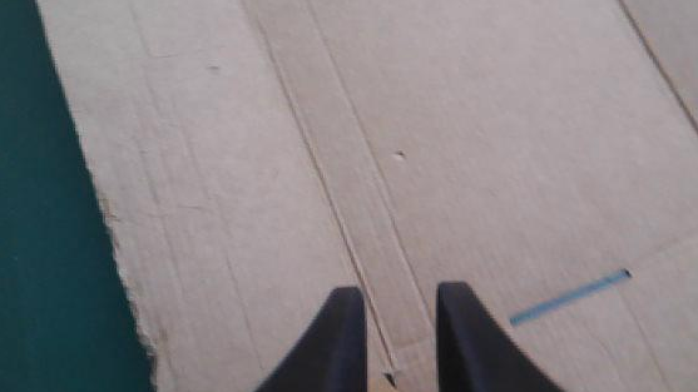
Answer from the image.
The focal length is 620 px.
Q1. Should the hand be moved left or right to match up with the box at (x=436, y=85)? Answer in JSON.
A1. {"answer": "right"}

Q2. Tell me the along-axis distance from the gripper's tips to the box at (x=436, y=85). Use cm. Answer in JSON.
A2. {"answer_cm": 20.8}

